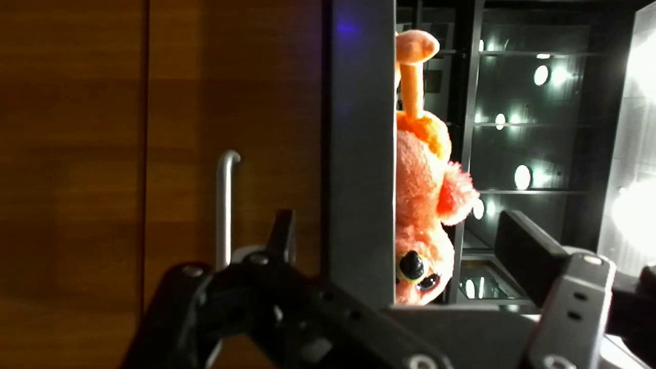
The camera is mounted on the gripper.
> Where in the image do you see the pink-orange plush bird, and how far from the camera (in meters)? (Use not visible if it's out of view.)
(420, 205), 0.31 m
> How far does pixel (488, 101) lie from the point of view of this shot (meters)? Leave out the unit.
5.53
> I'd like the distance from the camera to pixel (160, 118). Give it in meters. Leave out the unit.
0.24
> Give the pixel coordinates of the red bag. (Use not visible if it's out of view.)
not visible
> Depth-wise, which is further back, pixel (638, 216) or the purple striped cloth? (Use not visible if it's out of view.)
not visible
